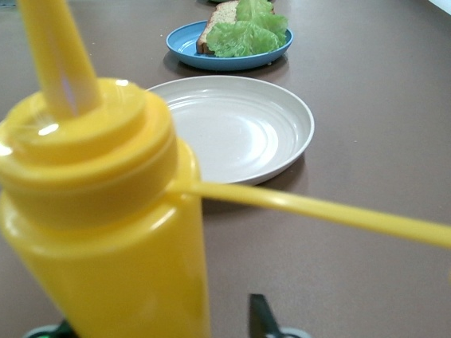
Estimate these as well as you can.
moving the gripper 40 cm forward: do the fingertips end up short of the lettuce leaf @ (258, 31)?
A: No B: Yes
A
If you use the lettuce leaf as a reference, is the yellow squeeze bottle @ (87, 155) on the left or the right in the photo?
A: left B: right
A
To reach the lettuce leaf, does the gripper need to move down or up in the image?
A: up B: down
A
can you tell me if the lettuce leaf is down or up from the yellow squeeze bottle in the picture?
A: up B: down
A
